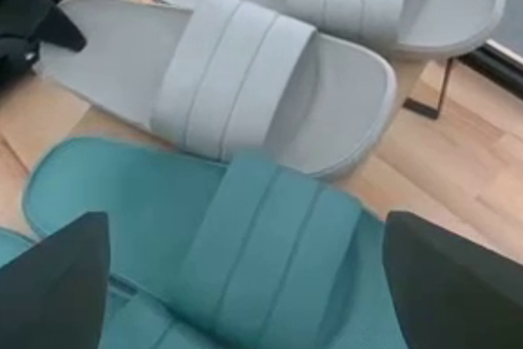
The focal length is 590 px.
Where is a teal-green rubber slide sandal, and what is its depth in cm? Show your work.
Location: (247, 243)
Edges: (203, 329), (283, 169)
Apparent size = √((283 − 203)² + (329 − 169)²) = 179 px
Physical size ≈ 9.1 cm
Depth = focal length × physical size / apparent size = 590 × 9.1 / 179 = 30.0 cm
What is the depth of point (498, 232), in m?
0.479
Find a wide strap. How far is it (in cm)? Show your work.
Location: (243, 44)
Edges: (175, 54), (280, 102)
Apparent size = √((280 − 175)² + (102 − 54)²) = 115 px
Physical size ≈ 7.1 cm
Depth = focal length × physical size / apparent size = 590 × 7.1 / 115 = 36.4 cm
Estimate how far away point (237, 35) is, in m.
0.357
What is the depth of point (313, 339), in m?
0.285
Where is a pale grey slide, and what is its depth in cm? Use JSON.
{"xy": [223, 75], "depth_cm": 35.1}
